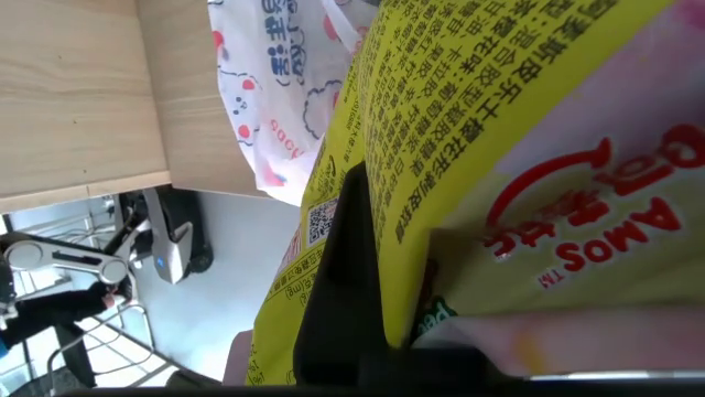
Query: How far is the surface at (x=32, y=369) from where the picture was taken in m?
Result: 2.15m
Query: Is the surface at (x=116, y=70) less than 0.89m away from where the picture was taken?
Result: yep
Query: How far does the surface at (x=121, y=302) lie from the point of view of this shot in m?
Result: 2.39m
